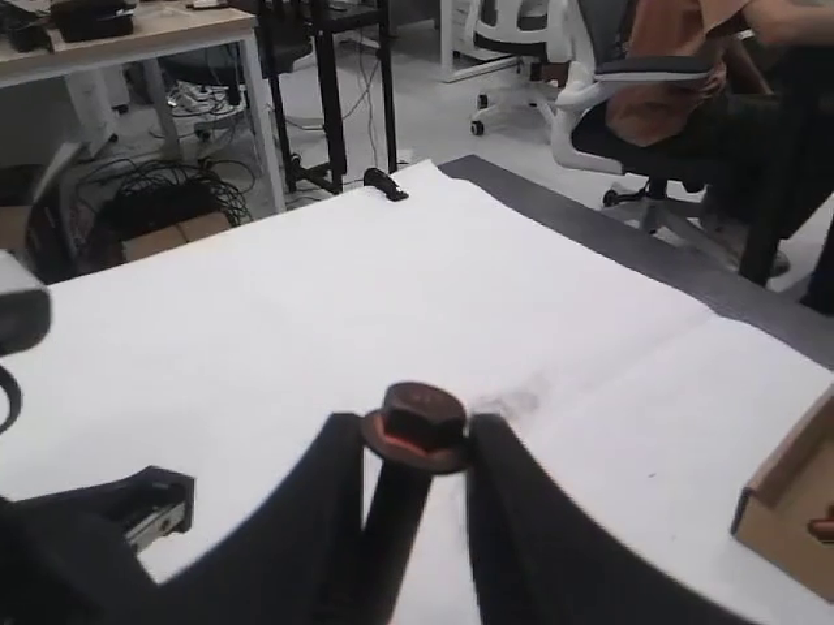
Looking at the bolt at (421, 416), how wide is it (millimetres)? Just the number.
15
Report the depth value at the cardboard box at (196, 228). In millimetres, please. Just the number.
1890
